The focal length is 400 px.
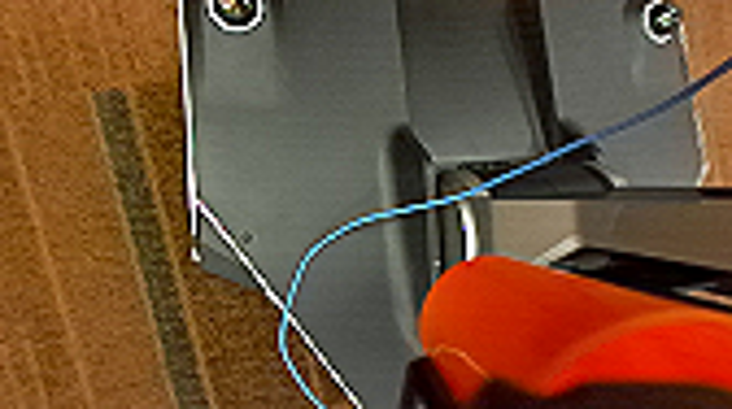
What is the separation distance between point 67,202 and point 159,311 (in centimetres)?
22.2

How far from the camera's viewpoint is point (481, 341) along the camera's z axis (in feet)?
0.419

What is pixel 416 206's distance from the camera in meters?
0.409

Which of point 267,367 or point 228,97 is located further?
point 267,367

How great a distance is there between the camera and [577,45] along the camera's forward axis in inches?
20.13

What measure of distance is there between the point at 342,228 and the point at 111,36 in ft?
1.726

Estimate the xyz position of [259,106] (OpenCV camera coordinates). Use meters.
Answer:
(-0.109, -0.100, 0.403)

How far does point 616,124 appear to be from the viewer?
506 millimetres

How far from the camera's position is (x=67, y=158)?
615mm

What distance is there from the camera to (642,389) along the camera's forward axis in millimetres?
76

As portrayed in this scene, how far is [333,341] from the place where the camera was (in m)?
0.381

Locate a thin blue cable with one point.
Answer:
(359, 219)

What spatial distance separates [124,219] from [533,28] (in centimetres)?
66.5

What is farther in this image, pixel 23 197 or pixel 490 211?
pixel 23 197

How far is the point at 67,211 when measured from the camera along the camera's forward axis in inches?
24.31

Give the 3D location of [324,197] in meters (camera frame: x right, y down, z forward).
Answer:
(-0.042, -0.007, 0.404)

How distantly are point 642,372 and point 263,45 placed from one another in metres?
0.408
